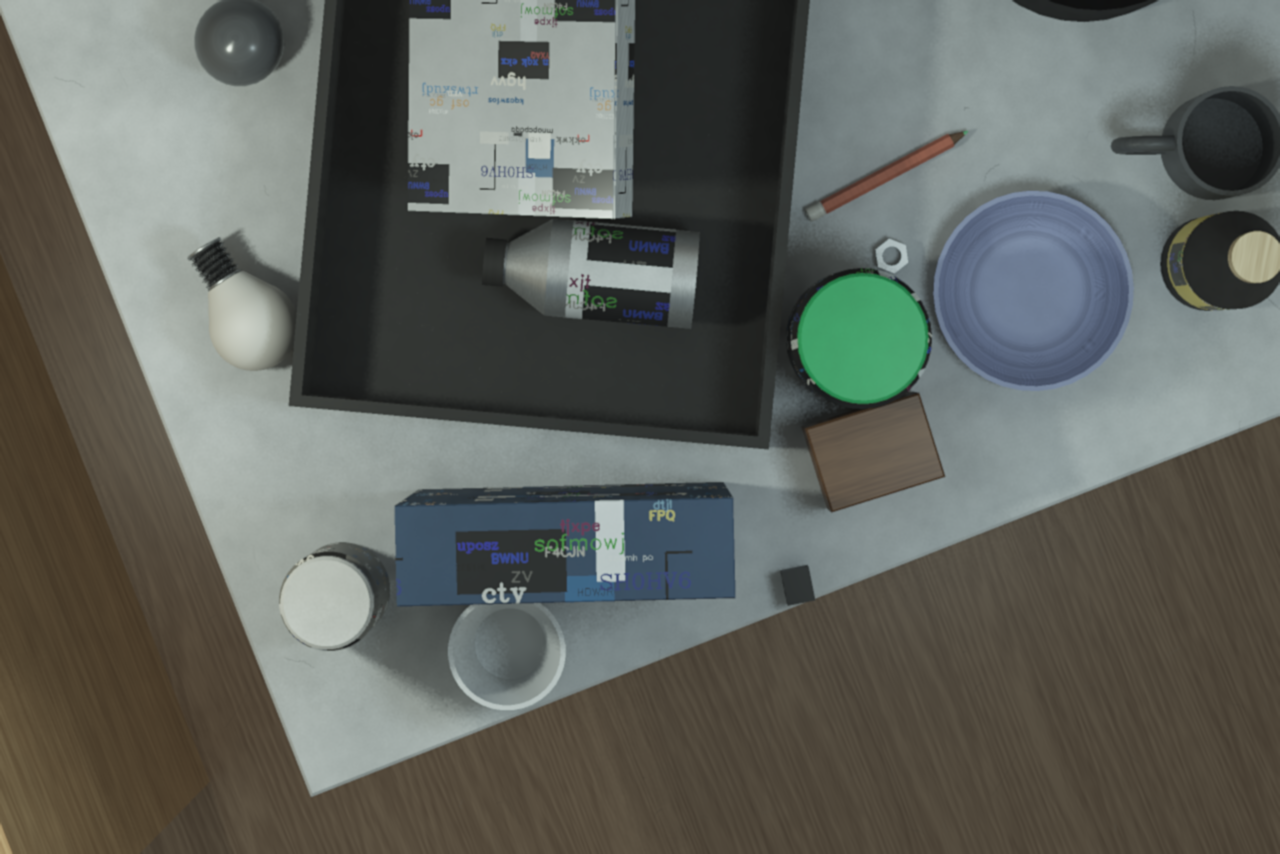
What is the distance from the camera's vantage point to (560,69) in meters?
2.72

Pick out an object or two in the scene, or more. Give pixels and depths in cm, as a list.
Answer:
- bulb (244,312): 279.5 cm
- box (565,544): 256.3 cm

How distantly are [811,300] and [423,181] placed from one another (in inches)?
10.00

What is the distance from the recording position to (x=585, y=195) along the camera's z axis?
272.5cm

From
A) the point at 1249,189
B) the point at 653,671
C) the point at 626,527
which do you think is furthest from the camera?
the point at 653,671

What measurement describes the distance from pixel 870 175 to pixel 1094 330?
17.3cm

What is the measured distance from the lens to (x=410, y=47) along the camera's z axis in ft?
9.07

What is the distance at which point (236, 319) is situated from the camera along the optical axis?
9.171 feet

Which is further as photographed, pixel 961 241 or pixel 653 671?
pixel 653 671

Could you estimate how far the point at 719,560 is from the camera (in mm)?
2563

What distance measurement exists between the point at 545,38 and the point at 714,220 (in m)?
0.19

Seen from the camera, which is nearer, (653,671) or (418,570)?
(418,570)

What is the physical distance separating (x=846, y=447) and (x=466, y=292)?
0.27 metres

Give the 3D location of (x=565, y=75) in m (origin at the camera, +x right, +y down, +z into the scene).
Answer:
(-0.045, -0.214, 2.723)

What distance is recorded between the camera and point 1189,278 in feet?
8.91

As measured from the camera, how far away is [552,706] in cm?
361.9

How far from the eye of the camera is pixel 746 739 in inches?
142.52

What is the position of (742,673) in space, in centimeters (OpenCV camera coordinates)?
(8.3, 20.0, 361.9)
